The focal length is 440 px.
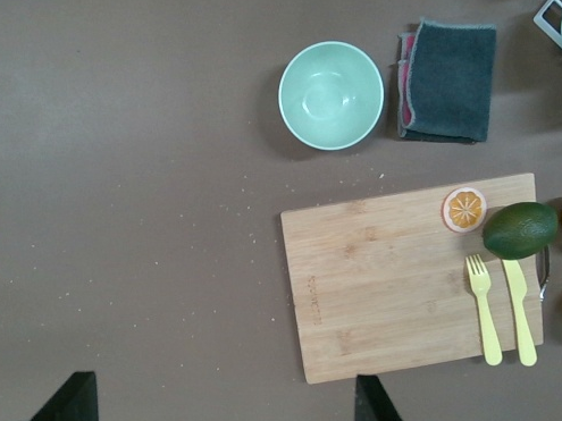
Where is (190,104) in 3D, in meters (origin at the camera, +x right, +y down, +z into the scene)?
(-0.113, -0.131, 0.546)

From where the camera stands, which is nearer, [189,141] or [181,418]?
[189,141]

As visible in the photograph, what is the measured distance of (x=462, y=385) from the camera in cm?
61.7

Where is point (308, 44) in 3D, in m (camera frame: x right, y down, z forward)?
(0.033, -0.203, 0.548)

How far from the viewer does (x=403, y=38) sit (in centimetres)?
54.8

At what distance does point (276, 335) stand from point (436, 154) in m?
0.316

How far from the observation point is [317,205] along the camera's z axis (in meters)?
0.569

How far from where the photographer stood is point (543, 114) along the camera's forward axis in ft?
1.896

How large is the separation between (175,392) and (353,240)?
0.320 meters

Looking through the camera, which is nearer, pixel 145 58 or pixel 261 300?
pixel 145 58

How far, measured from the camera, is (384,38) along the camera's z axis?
1.815 feet

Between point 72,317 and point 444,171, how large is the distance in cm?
52.6

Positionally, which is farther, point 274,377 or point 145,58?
point 274,377

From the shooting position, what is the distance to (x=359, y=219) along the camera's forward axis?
563 millimetres

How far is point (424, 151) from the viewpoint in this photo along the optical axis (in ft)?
1.879

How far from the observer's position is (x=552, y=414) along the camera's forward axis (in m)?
0.632

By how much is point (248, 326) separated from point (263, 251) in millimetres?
105
